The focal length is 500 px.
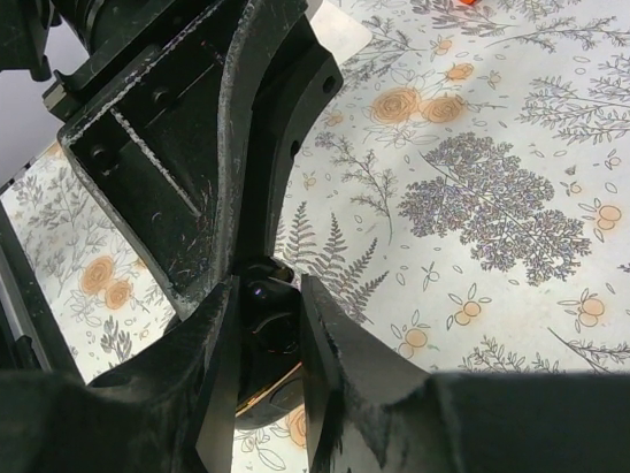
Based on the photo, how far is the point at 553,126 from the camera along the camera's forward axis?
345 millimetres

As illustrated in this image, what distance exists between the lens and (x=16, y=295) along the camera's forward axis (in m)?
0.48

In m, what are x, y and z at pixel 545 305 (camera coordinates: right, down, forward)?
(0.127, 0.038, 0.287)

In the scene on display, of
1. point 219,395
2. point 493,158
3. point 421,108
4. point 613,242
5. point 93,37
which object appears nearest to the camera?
point 219,395

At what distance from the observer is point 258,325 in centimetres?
14.1

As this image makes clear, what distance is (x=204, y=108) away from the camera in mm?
168

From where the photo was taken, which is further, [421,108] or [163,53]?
[421,108]

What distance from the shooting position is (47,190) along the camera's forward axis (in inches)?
21.94

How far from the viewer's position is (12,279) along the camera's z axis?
0.50m

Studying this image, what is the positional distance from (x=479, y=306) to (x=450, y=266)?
0.106ft

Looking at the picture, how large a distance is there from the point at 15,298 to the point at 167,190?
1.341 ft

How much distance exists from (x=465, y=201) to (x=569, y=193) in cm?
6.1

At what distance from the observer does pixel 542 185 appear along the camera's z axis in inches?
12.82

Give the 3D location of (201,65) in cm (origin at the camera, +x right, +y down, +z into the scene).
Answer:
(-4.0, -6.0, 16.9)

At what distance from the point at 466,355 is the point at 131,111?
0.22m

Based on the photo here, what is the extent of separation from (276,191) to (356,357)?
0.11 meters

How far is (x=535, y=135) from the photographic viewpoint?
0.35 m

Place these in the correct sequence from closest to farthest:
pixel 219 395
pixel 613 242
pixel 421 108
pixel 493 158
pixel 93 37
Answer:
pixel 219 395 < pixel 93 37 < pixel 613 242 < pixel 493 158 < pixel 421 108

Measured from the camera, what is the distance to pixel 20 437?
3.1 cm

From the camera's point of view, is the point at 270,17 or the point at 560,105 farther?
the point at 560,105

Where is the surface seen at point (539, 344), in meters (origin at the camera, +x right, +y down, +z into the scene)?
(0.120, 0.058, 0.278)

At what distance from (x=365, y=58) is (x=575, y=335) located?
0.973 feet

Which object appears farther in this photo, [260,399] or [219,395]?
[260,399]
